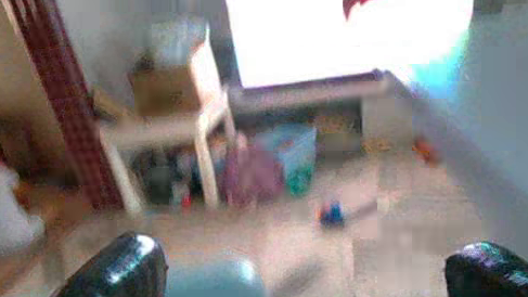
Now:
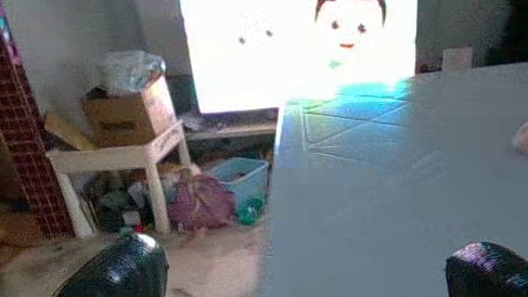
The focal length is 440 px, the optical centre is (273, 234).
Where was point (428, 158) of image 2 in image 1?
out of view
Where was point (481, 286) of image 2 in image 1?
on the gripper
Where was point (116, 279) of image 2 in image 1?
on the gripper
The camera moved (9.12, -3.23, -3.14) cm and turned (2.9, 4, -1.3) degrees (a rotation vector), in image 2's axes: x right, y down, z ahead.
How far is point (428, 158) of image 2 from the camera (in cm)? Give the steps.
Match in image 1: out of view, so can't triangulate
Estimated depth ≈ 31.2 cm
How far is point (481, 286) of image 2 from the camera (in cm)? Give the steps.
Match in image 1: it moves with the camera, so can't triangulate
Estimated depth ≈ 8.7 cm
